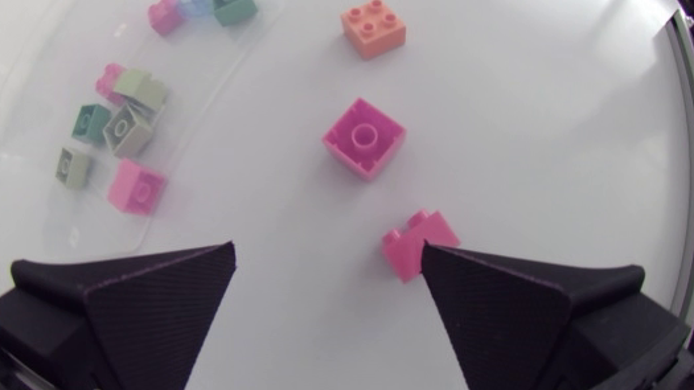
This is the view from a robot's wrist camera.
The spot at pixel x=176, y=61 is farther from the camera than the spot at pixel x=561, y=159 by 4.7 centimetres.
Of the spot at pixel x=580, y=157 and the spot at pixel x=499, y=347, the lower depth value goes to the spot at pixel x=499, y=347.
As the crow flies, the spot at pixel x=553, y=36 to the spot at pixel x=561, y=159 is 10.5 centimetres.
